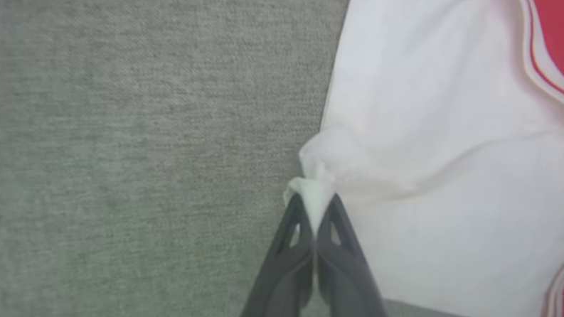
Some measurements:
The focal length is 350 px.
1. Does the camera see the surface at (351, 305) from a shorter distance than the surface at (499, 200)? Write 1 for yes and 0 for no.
1
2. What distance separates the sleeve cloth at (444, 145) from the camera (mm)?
131 mm
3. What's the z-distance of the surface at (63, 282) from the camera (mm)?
112 mm
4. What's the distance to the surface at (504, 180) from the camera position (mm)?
132 mm
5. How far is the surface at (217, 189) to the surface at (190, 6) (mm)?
61 mm
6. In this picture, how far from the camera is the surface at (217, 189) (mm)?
118 mm
